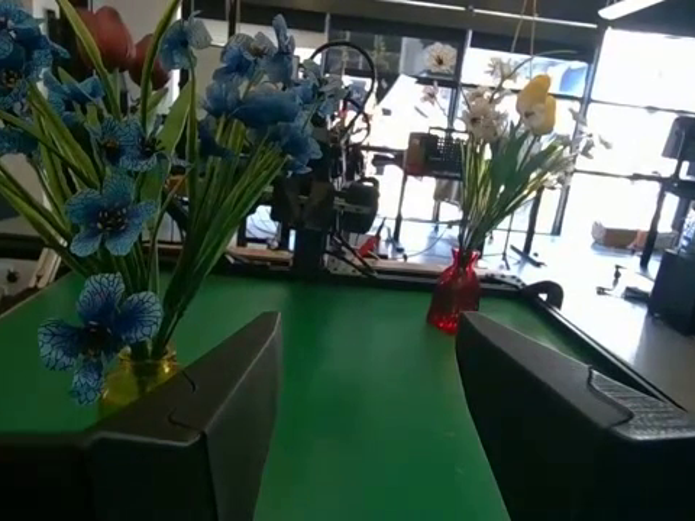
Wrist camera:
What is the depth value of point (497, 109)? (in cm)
about 56.7 centimetres
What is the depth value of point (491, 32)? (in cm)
about 442.7 centimetres
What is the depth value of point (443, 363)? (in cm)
about 53.5 centimetres
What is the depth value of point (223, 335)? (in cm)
about 53.9 centimetres
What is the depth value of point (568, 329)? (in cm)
about 66.9 centimetres
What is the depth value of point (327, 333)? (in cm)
about 57.7 centimetres
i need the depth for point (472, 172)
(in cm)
about 59.5 centimetres
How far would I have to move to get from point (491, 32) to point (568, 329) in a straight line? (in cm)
about 450.6 centimetres
